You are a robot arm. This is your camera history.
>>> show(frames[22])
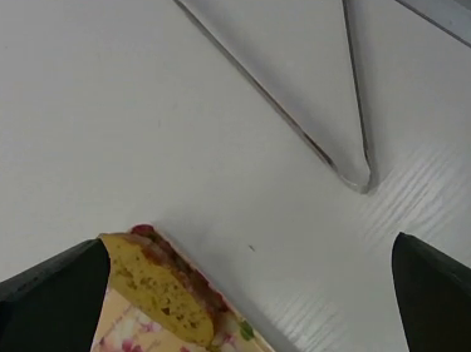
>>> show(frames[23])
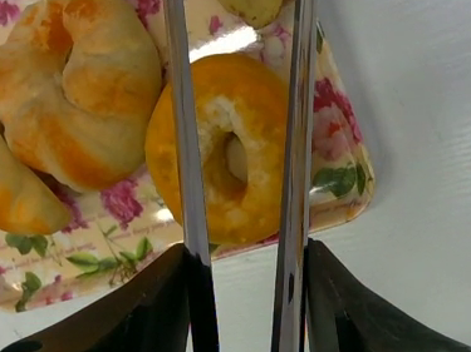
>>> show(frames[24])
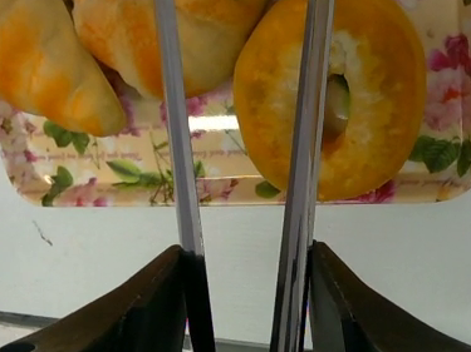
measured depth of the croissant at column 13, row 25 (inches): 9
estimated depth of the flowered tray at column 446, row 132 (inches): 9
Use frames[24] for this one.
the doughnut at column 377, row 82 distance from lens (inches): 8
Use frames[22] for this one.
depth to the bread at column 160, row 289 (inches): 13
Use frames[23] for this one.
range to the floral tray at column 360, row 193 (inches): 10
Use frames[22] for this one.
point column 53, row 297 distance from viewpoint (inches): 5
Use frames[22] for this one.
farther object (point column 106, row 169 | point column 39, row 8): point column 39, row 8
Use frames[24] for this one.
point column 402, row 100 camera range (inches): 8
